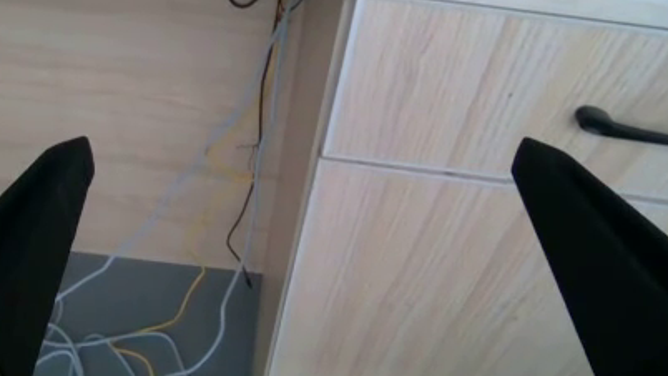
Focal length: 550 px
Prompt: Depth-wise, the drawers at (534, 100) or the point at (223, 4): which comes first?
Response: The drawers at (534, 100)

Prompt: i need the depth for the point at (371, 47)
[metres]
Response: About 0.348 m

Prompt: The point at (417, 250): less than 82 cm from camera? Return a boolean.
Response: True

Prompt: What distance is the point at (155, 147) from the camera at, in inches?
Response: About 40.4 in

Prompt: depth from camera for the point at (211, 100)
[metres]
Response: About 0.956 m

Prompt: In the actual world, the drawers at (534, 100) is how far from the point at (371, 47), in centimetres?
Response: About 11.6 cm

